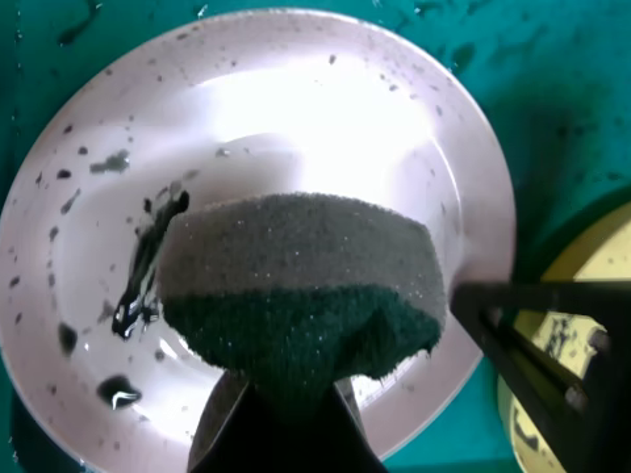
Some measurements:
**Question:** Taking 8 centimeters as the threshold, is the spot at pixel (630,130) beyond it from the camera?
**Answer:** Yes.

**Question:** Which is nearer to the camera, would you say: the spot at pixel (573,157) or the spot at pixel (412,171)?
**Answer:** spot at pixel (412,171)

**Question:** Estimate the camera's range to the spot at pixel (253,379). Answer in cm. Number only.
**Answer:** 7.2

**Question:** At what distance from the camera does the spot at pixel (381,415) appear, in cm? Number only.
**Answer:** 19.7

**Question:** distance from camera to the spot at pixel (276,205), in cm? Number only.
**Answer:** 7.7

